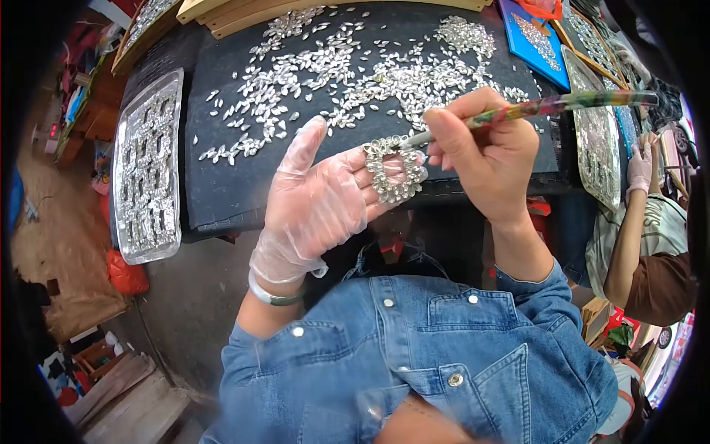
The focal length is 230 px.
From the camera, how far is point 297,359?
7.50 inches

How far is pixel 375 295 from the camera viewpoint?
0.254 meters

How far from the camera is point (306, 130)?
0.524 feet

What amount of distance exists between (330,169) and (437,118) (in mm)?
108

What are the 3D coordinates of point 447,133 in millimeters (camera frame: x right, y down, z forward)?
(54, -56, 120)

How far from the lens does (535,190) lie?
23.0 cm

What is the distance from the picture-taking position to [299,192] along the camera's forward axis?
0.580ft

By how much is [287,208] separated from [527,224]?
213mm

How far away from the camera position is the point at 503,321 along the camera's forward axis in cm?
18.8

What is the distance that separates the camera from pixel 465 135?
0.396 feet

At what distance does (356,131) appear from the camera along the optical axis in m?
0.229

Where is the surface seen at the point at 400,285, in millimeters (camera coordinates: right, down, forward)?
(52, 71, 265)

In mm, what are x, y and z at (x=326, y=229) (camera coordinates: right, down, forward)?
(-28, 3, 205)

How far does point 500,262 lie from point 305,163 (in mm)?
260

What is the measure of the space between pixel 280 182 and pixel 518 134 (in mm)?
174

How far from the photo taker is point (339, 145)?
0.752 ft
